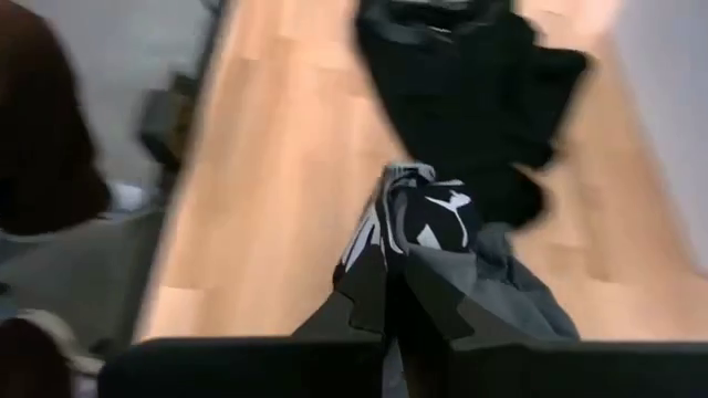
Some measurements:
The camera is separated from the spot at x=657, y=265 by 32.1 centimetres.
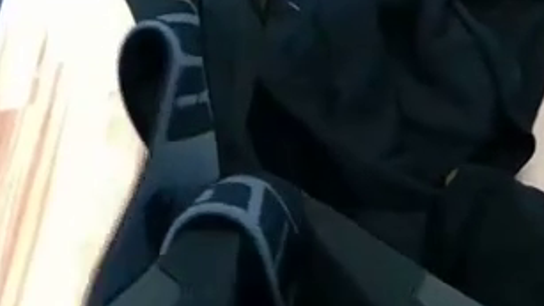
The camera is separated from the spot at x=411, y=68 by 31.1 centimetres.
